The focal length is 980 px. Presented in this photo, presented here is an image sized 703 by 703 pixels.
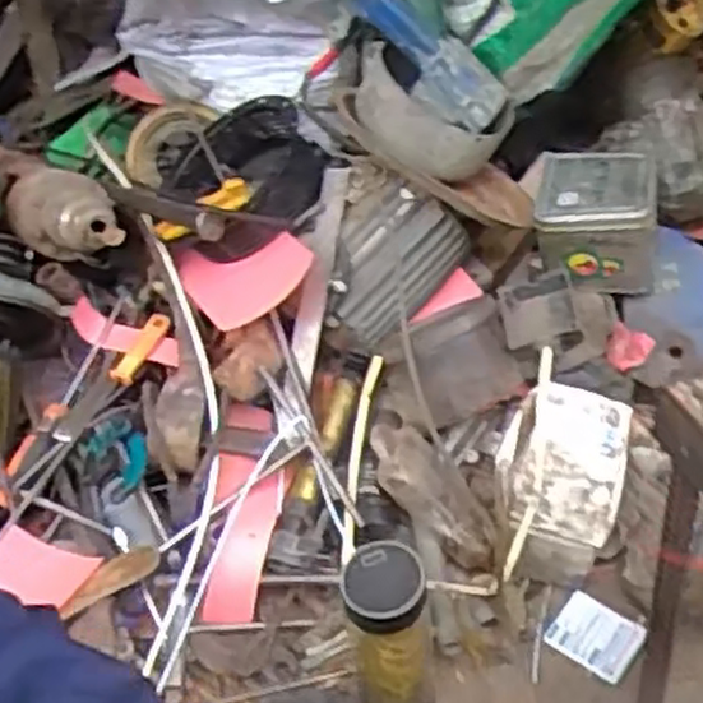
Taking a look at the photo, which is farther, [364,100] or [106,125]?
[106,125]

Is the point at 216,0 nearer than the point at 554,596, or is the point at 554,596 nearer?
the point at 554,596

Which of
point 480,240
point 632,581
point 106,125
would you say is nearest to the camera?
point 632,581

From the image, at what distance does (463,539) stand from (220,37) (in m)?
0.657

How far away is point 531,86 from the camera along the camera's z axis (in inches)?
41.87

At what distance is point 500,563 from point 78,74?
43.07 inches

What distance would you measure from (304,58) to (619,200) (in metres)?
0.422

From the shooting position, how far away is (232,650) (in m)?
0.946

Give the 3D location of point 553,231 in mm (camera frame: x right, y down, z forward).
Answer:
(210, -125, 1001)

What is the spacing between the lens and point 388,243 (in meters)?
1.037

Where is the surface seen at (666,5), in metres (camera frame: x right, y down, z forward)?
(0.357, -0.391, 1.058)

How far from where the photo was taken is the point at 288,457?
0.979 m

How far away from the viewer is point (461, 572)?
3.151 feet

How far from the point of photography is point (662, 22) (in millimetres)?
1055

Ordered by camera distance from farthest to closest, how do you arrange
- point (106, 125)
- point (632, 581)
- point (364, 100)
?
point (106, 125)
point (364, 100)
point (632, 581)

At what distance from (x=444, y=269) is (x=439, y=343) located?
13.5 cm

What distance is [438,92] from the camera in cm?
100.9

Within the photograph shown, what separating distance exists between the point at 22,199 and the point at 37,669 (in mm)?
828

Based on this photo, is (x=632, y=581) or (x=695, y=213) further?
(x=695, y=213)

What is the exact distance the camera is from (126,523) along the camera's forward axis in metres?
1.004

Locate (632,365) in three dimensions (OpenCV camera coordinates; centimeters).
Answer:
(28.6, 1.4, 99.0)

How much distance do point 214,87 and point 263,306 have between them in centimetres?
32.9

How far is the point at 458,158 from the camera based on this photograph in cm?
101.5
